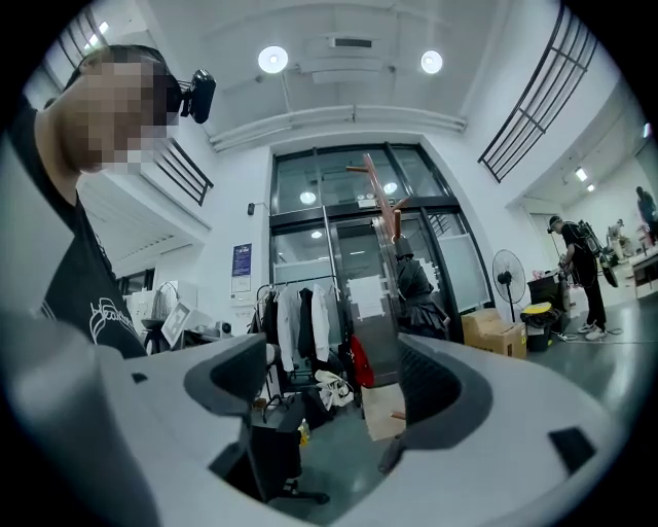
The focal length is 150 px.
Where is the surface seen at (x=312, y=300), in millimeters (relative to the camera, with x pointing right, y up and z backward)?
(-167, -375, -1477)

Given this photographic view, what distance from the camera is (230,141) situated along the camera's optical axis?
2436 mm

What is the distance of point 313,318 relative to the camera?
4.566 ft

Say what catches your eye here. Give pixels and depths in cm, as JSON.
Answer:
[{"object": "umbrella", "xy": [417, 292], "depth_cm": 31.6}]

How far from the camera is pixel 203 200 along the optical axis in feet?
7.163

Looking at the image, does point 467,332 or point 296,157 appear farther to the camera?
point 296,157

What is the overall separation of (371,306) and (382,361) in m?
0.757

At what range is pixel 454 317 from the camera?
5.743ft

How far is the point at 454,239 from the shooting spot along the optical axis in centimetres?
216.3

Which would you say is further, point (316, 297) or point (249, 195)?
point (249, 195)

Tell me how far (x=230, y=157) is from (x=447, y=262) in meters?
4.520

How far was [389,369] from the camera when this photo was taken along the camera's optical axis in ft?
5.632

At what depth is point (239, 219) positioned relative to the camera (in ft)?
6.874

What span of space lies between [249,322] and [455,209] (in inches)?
148.26

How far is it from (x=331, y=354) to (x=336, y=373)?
20.1cm

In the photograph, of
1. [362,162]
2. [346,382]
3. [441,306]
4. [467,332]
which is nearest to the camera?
[346,382]

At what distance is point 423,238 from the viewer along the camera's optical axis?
86.45 inches

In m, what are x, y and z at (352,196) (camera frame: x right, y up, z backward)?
(0.404, 1.151, -2.599)
